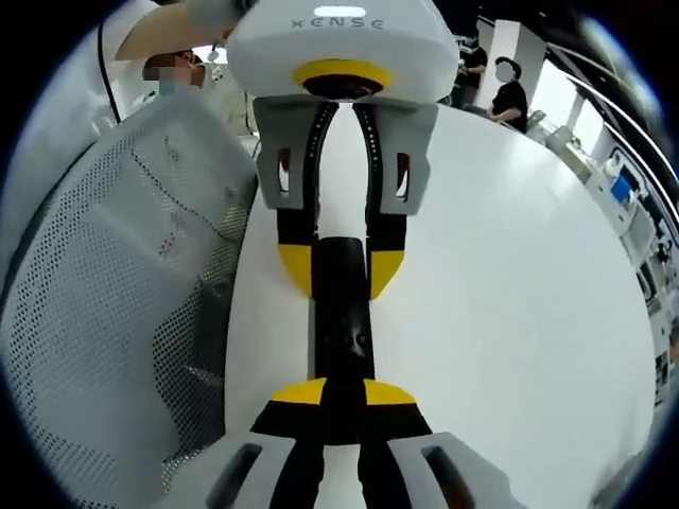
Q: What's the z-distance of pixel (283,332) from the camera in m?
A: The range from the camera to pixel (283,332) is 0.152 m.
Q: How far from the camera would you say pixel (344,127) is in m?
A: Measured from the camera, pixel (344,127) is 0.334 m away.
Q: Farther one, pixel (507,374) or pixel (370,100)?
A: In this photo, of pixel (507,374) and pixel (370,100), the more distant one is pixel (507,374).
Q: How much distance separates the camera from pixel (520,237) in m?
A: Pixel (520,237) has a depth from the camera of 0.218 m.
Q: What is the depth value of pixel (351,455) in m?
A: The z-distance from the camera to pixel (351,455) is 0.108 m.
